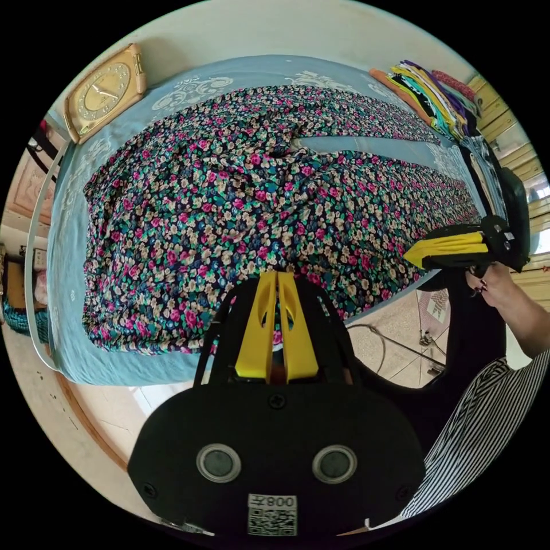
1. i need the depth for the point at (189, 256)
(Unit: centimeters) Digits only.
19.9
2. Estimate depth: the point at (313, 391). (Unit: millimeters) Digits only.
50
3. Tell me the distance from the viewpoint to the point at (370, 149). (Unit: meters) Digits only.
0.241
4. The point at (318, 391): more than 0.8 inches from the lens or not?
yep
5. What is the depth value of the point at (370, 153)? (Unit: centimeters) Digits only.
22.5
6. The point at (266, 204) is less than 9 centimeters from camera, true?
nope
